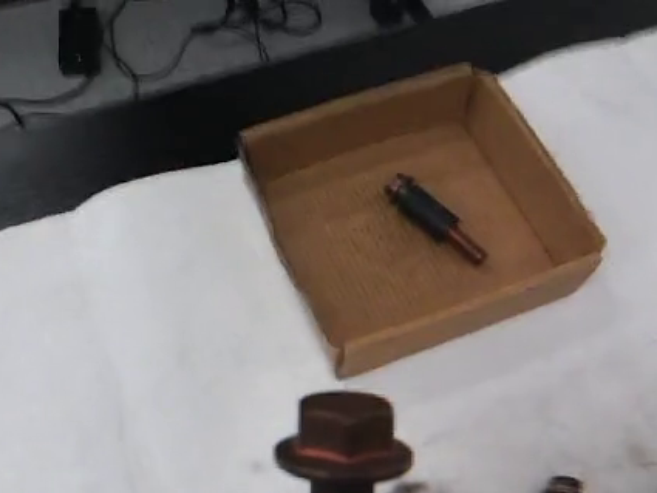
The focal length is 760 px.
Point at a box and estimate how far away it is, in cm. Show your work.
Pixel: (390, 294)
Endpoints: (282, 259), (551, 157)
Span in the image = sqrt((551 - 282)**2 + (259 - 157)**2) = 288 px
Actual span ~ 15.6 cm
Distance from the camera = focal length * actual span / span in the image = 760 * 15.6 / 288 = 41.2 cm
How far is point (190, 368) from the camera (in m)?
0.40
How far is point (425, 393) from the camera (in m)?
0.40
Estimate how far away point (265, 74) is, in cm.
48.3
